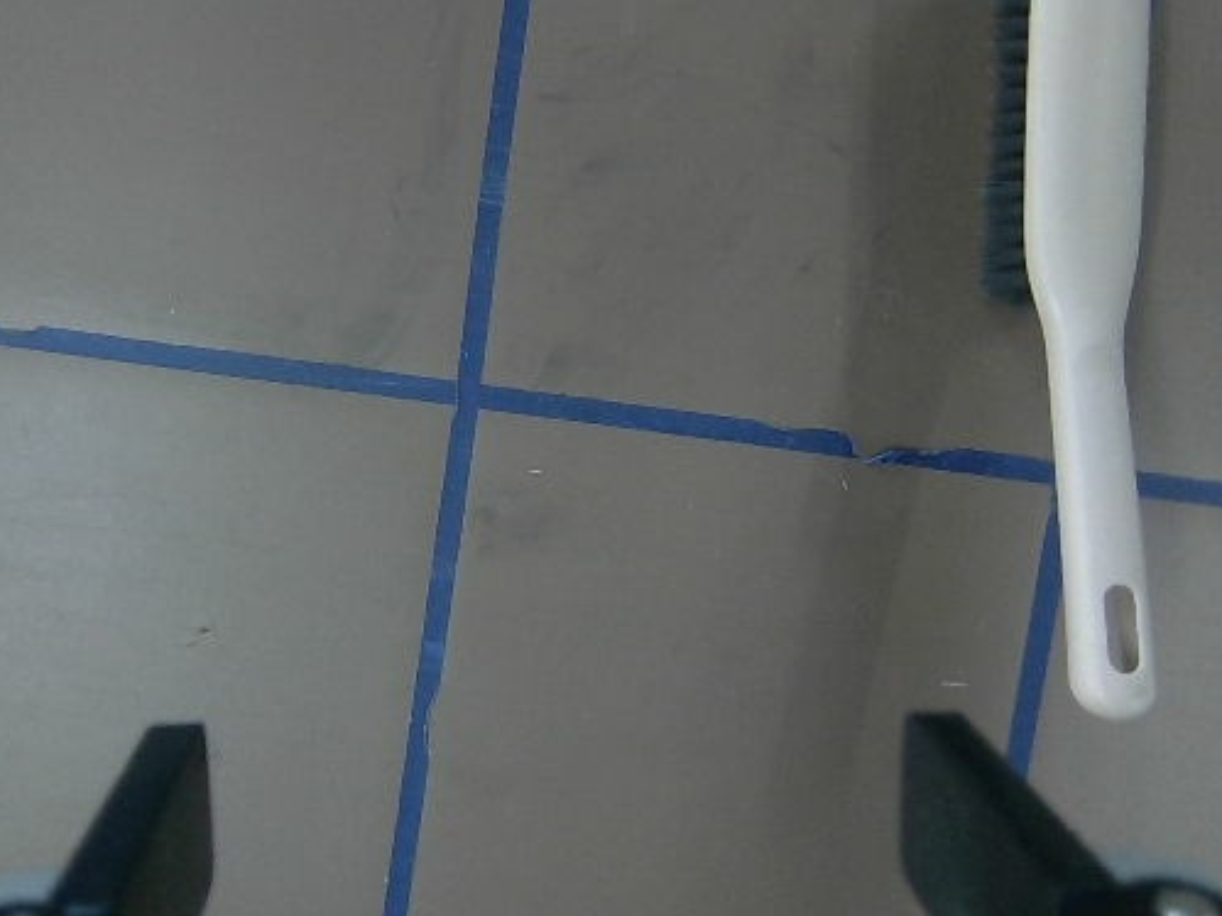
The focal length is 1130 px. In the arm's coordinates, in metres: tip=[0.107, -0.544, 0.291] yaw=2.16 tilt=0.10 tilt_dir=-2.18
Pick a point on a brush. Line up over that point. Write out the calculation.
Brush: at (1061, 192)
Where the gripper would land: (524, 475)
Gap right in the image ~ 0.184 m
Gap up in the image ~ 0.103 m
Image right, in the arm's axes = (cos(yaw), sin(yaw)) = (cos(2.16), sin(2.16)) = (-0.556, 0.831)
Image up, in the arm's axes = (-sin(yaw), cos(yaw)) = (-0.831, -0.556)
Move = gap right * image right + gap up * image up = 0.184 * (-0.556, 0.831) + 0.103 * (-0.831, -0.556) = (-0.188, 0.096) m
New position = tip + move = (0.107, -0.544) + (-0.188, 0.096) = (-0.081, -0.448) m
Distance to move = sqrt((-0.188)**2 + 0.096**2) = 0.211 m
Already lined up (within 0.02 m)? 0.211 >= 0.02, so no
